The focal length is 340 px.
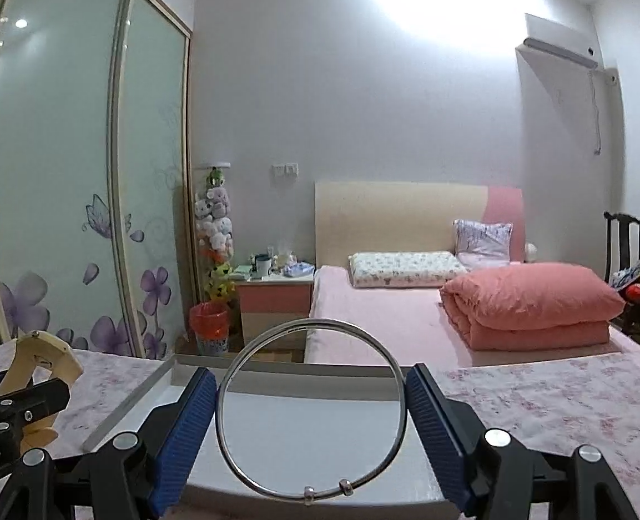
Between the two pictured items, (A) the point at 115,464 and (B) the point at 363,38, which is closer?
(A) the point at 115,464

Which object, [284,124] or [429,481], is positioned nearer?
[429,481]

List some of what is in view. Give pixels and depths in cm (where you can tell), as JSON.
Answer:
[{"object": "flat grey cardboard tray", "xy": [312, 441], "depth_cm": 29.9}, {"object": "thin round silver metal bangle", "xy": [224, 445]}]

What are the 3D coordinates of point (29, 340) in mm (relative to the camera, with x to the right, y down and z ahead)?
(-154, 40, 129)

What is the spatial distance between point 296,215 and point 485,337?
150.1 centimetres

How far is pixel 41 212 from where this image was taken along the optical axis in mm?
938

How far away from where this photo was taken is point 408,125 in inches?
83.39

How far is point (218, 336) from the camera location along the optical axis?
1946 millimetres

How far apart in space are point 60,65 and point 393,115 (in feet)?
6.374

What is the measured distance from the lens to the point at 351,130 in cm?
214.4

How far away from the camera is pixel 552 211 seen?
2.145 metres

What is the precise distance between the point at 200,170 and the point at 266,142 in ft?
1.573

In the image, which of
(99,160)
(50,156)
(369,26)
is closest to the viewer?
(50,156)

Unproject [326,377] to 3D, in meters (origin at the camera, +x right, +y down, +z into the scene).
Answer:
(0.008, 0.138, 0.387)

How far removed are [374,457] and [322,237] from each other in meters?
1.955

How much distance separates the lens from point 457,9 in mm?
1916

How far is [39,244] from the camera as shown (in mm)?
928

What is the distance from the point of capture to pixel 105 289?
1348mm
